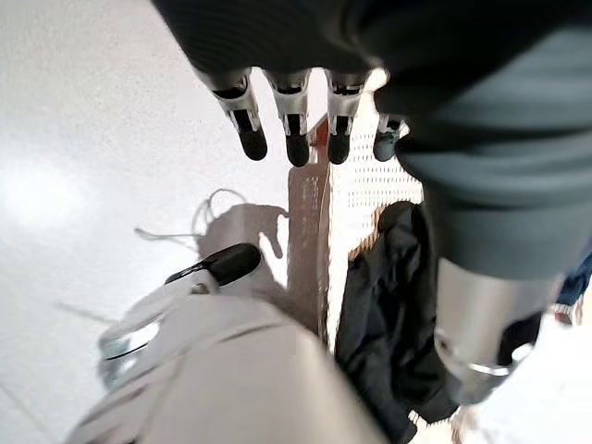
Depth reading at the point at (x=95, y=52)? Report lengths in metres. Number only. 0.579
Work out which of the point at (x=258, y=276) and the point at (x=426, y=176) is closer to the camera. point at (x=426, y=176)
Based on this photo, what's the distance between the point at (x=95, y=52) and the point at (x=91, y=108)? Report lengths in metres. Number only. 0.114
Tell me how far into the scene the point at (x=214, y=115) sits, measured from the camera. Report lengths in metres. Number only. 0.613
distance the point at (x=214, y=115) and the point at (x=258, y=276)
Report lengths in metres. Number only. 0.356
